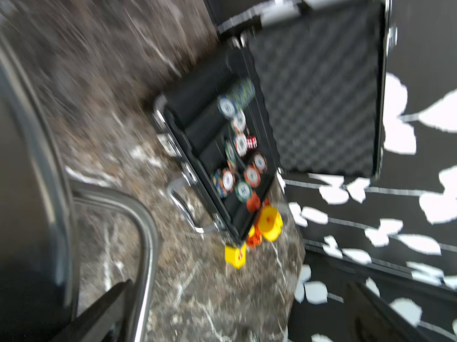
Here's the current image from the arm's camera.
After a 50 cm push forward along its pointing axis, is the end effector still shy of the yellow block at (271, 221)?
No.
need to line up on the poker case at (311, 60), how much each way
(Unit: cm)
Right 11.5 cm, up 7.9 cm.
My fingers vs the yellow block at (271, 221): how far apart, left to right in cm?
Right 7.0 cm.
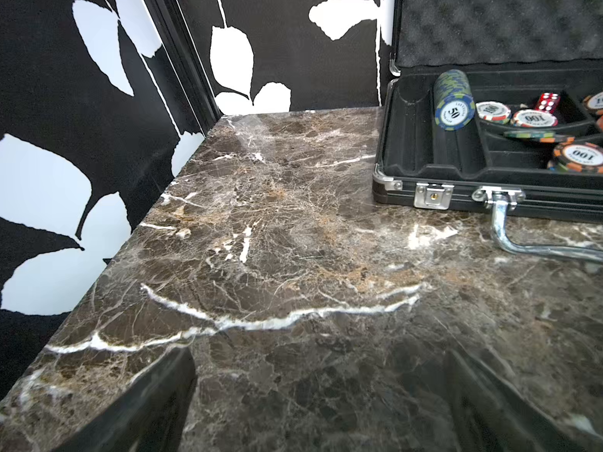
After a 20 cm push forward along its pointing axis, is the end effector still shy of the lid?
Yes.
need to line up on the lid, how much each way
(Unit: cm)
Right 16.4 cm, up 13.6 cm.
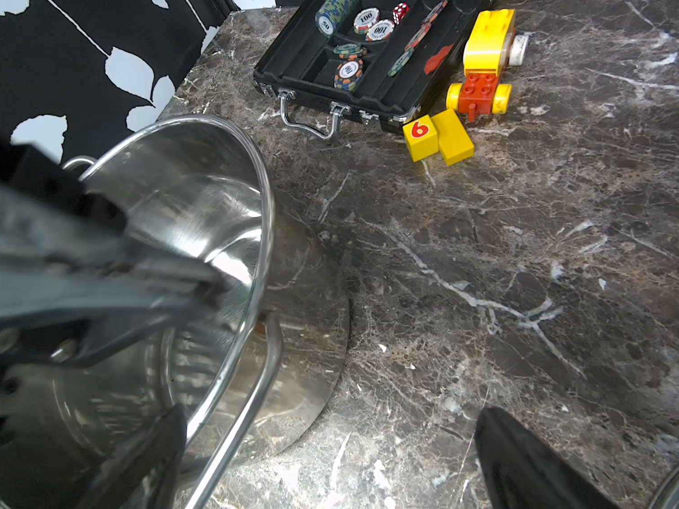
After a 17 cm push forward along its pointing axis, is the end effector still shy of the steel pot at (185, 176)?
Yes.
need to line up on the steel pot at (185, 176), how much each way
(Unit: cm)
Left 13.4 cm, up 1.8 cm.
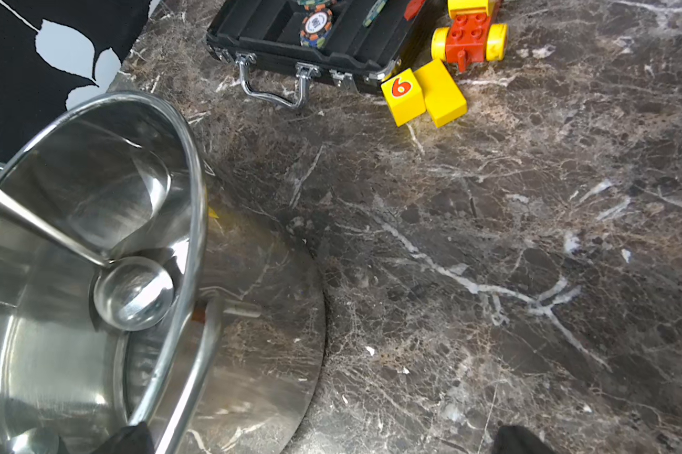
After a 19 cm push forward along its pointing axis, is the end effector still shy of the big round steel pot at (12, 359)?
No.
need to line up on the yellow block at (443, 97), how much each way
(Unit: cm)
Right 10.9 cm, up 5.3 cm.
